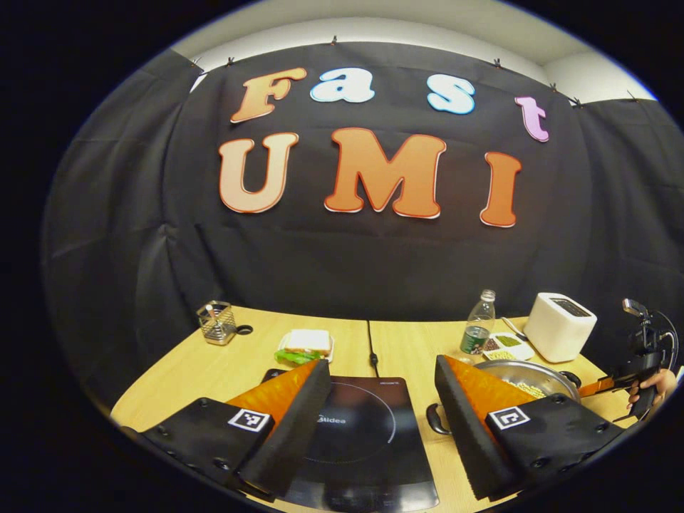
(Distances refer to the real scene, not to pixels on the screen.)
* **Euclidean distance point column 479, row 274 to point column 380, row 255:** 0.359 metres.
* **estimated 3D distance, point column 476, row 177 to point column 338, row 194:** 0.444 metres.
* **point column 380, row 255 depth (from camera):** 0.698 metres.
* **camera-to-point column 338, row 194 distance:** 0.657 metres.
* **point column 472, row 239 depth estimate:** 0.646 metres.
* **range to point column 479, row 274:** 0.667 metres.
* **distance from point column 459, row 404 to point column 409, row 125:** 0.769 metres.
